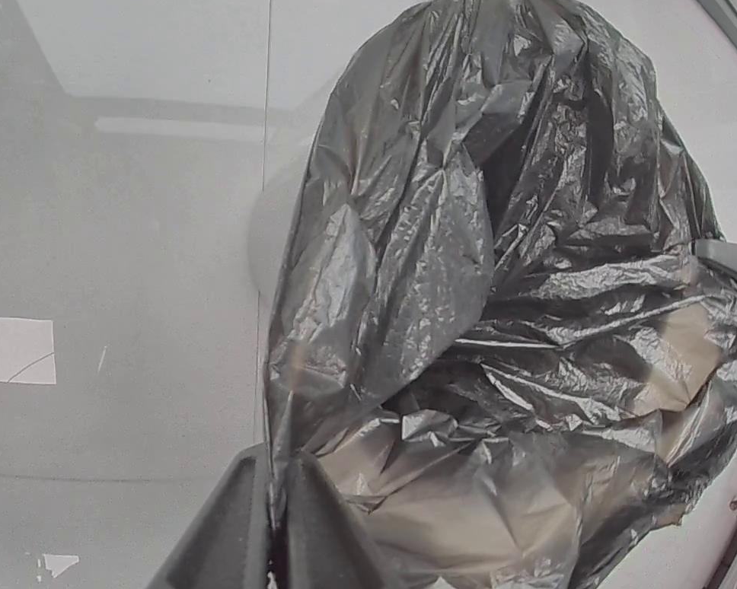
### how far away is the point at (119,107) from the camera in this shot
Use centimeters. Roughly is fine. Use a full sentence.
Along the camera's viewing axis, the point at (119,107) is 25 centimeters out.

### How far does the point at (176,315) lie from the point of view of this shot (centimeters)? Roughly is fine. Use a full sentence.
The distance from the camera to the point at (176,315) is 30 centimeters.

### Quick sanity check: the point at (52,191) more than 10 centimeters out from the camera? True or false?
true

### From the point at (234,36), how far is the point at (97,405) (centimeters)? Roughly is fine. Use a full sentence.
In the real scene, the point at (234,36) and the point at (97,405) are separated by 34 centimeters, point to point.

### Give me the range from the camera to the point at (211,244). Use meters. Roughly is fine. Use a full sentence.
The z-distance from the camera to the point at (211,244) is 0.31 meters.

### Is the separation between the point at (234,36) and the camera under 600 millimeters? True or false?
true

